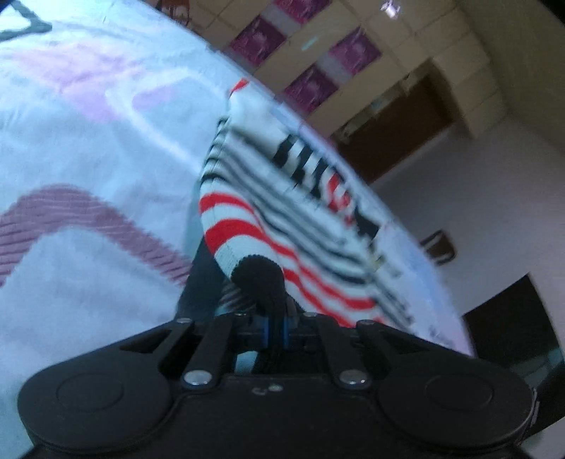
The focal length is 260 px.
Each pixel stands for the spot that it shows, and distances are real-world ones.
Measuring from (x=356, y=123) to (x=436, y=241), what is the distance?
1.747 m

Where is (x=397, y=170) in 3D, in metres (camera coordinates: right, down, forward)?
(1.754, -1.010, 3.486)

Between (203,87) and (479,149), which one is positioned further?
(479,149)

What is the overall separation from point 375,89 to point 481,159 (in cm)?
159.1

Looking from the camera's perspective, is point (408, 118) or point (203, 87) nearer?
point (203, 87)

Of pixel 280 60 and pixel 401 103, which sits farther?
pixel 401 103

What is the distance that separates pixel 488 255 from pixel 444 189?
3.609 ft

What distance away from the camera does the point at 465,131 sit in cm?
268.1

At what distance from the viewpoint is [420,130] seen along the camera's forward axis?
3036mm

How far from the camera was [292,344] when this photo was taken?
0.098m

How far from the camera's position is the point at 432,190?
286.5cm

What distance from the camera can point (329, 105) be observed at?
2567 mm

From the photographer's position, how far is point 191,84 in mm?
304

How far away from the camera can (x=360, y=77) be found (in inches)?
91.08

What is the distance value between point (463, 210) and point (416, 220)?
63.4cm

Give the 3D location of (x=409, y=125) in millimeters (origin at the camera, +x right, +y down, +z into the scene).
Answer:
(1782, -1544, 2998)

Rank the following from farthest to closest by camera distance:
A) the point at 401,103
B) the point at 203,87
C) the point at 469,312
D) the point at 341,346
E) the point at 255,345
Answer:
the point at 401,103 → the point at 469,312 → the point at 203,87 → the point at 255,345 → the point at 341,346

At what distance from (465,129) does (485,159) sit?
21.89 inches

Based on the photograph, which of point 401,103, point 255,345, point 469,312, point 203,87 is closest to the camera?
point 255,345

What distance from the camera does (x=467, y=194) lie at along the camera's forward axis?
8.005ft

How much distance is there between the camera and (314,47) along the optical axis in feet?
6.968

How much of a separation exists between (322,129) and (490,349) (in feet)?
8.984

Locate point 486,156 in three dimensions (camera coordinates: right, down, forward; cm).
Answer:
(258.1, -102.3, 236.7)
